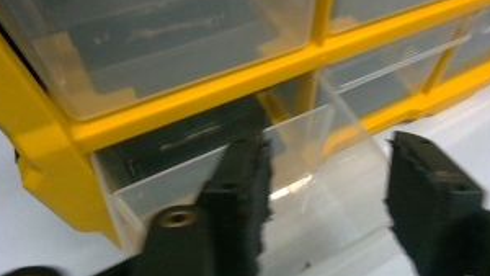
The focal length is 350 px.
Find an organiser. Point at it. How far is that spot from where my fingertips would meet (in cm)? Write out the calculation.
Where the fingertips would meet: pixel (327, 169), depth ≈ 11.2 cm
Organiser: pixel (128, 23), depth ≈ 12.3 cm
Forward = object depth − fingertip depth = 12.3 − 11.2 = 1.1 cm
Right of the fingertips ≈ -6.9 cm
Down from the fingertips ≈ -5.0 cm
Distance = √(forward² + right² + down²) = √(1.1² + (-6.9)² + (-5.0)²) = 8.6 cm
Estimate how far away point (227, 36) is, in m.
0.148
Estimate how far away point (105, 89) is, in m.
0.137
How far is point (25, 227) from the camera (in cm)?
23.4
